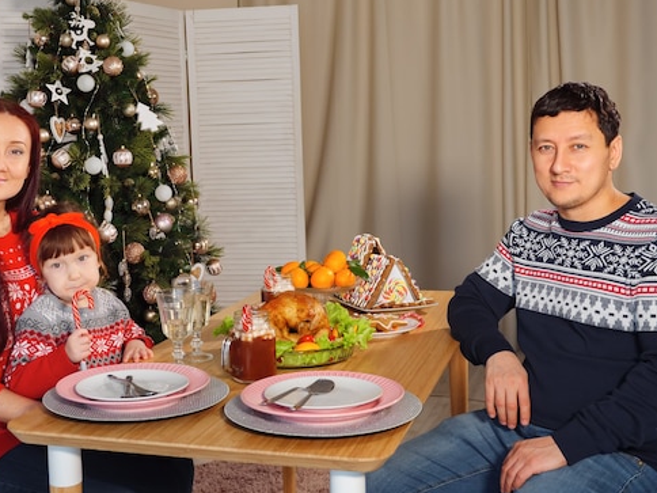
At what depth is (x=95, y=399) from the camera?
153 centimetres

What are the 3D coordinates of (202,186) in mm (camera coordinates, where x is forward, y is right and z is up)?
(4838, -618, 294)

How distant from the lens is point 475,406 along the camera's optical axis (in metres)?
4.16

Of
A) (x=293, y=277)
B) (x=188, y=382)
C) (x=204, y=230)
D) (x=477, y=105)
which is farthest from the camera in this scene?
(x=477, y=105)

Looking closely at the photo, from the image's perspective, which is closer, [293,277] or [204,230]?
[293,277]

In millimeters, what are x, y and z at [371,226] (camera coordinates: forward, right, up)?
(5213, 225, 107)

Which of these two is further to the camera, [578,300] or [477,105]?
[477,105]

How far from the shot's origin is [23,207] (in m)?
2.10

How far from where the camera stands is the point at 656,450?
1739 millimetres

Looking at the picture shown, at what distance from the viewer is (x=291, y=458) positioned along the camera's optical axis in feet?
4.45

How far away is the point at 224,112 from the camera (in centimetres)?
476

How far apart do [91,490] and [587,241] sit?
3.34ft

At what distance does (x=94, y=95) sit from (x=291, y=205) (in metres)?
1.56

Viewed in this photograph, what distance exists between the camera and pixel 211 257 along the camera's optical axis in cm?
375

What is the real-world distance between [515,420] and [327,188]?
342 cm

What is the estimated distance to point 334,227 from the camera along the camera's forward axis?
5.23 m

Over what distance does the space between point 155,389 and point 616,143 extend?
0.96m

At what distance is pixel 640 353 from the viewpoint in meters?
1.76

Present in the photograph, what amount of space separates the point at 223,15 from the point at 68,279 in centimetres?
301

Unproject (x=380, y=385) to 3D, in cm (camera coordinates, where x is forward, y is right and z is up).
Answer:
(163, 9, -23)

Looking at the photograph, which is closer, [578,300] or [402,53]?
[578,300]

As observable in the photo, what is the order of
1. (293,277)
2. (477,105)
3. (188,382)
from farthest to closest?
1. (477,105)
2. (293,277)
3. (188,382)

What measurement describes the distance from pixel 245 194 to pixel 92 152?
1467 millimetres
